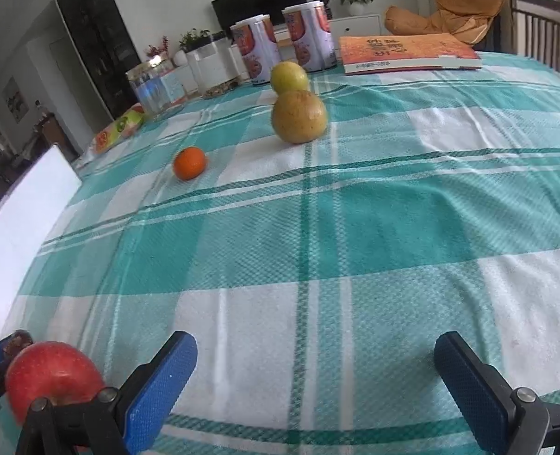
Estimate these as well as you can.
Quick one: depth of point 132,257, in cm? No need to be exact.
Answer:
It's 22 cm away.
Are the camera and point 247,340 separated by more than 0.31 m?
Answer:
no
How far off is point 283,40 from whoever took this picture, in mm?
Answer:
Roughly 2186 mm from the viewpoint.
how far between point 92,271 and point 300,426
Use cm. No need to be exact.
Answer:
It comes to 23 cm.
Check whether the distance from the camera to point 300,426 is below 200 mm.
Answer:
yes
